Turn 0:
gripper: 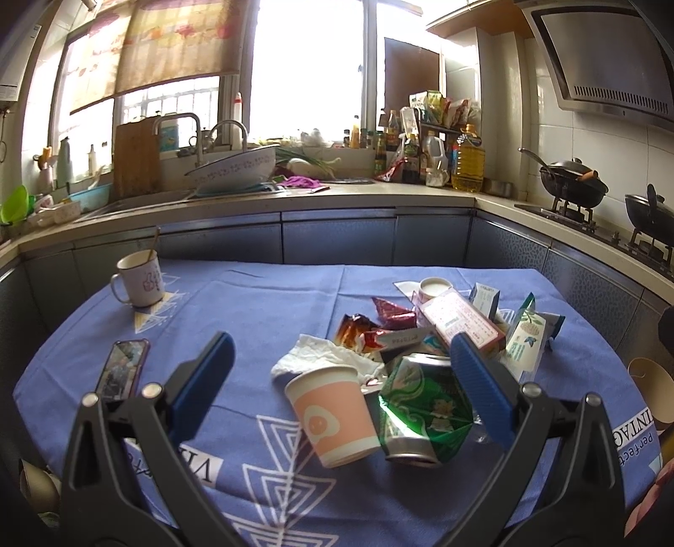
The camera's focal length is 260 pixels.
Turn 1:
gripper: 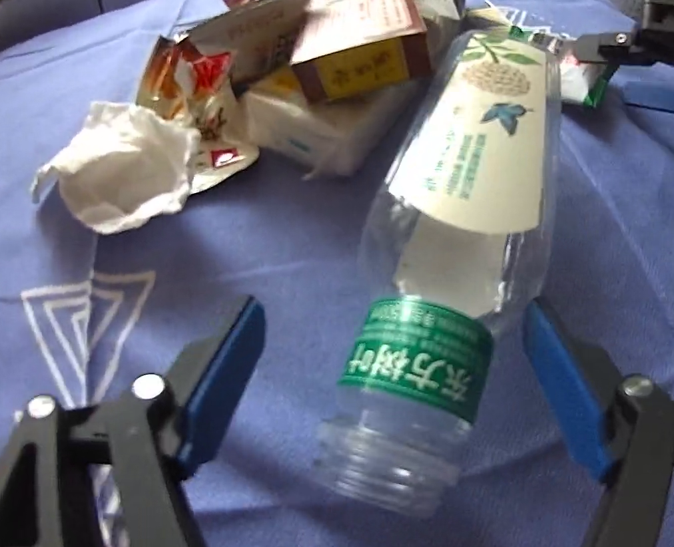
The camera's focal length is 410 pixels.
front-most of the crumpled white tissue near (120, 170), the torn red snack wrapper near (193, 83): crumpled white tissue
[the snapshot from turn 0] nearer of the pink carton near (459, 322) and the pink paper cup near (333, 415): pink paper cup
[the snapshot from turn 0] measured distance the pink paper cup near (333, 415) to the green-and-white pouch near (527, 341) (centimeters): 23.6
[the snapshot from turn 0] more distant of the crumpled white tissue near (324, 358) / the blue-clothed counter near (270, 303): blue-clothed counter
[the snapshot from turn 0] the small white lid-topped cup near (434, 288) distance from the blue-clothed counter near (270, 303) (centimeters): 27.1
